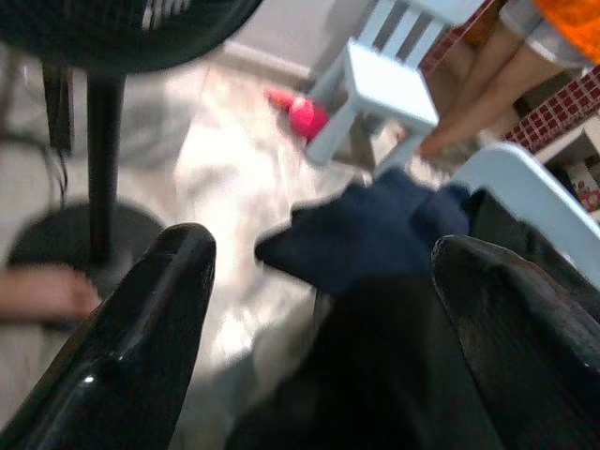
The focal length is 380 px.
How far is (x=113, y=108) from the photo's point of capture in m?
0.45

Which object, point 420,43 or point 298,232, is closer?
point 298,232

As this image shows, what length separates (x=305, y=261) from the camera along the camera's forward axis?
0.30 metres

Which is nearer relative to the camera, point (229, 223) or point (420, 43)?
point (229, 223)

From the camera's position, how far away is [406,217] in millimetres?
305

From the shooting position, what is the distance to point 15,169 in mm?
818

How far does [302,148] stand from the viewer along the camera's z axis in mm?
1239

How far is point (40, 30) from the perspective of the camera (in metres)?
0.24

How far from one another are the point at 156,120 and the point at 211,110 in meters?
0.18

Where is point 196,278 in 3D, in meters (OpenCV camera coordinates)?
(-0.023, 0.012, 0.082)

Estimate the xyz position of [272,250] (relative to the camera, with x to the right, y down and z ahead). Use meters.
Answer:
(-0.026, 0.022, 0.322)

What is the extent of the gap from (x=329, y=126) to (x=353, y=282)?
92.9cm

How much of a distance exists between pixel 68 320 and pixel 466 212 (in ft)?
2.33

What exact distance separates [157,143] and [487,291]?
1.03m

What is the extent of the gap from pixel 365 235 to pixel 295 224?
74 mm

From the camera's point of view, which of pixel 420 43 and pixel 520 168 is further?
pixel 420 43

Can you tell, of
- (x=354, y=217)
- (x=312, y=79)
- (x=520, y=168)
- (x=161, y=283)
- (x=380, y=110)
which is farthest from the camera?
(x=312, y=79)

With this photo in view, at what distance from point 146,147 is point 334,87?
60.3 centimetres

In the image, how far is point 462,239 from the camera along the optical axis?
0.09 metres

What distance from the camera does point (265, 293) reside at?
3.020ft

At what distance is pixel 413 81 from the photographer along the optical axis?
120.4 cm

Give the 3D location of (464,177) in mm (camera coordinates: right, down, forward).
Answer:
(196, -56, 460)

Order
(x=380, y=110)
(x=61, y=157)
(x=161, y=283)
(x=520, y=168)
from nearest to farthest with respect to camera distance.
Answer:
(x=161, y=283)
(x=520, y=168)
(x=61, y=157)
(x=380, y=110)
